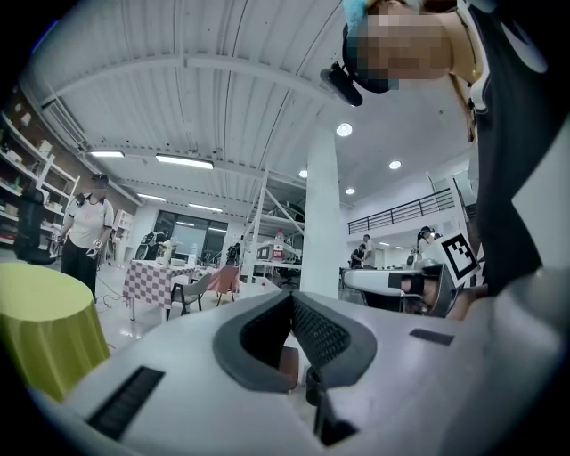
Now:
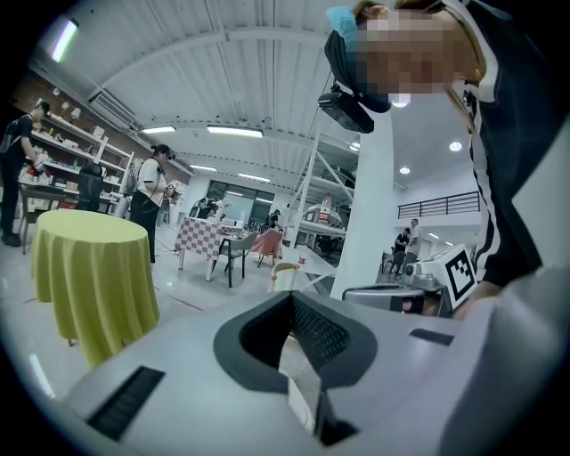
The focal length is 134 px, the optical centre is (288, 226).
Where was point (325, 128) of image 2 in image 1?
[274, 164]
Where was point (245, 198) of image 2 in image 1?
[197, 228]
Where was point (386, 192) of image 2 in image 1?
[334, 225]
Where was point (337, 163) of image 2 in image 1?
[286, 198]
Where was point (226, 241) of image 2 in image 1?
[178, 287]
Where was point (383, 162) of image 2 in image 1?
[329, 196]
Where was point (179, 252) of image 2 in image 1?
[128, 301]
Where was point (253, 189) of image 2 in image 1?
[205, 219]
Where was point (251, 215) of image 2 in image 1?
[204, 247]
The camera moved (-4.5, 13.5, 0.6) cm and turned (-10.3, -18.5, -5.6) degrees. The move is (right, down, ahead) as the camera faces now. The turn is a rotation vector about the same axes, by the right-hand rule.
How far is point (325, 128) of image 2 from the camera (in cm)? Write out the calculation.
Match in image 1: (274, 164)
Lens distortion: too large to triangulate
Depth: about 216.6 cm
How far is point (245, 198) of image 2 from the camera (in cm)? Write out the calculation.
Match in image 1: (197, 228)
Lens distortion: too large to triangulate
Depth: about 529.7 cm
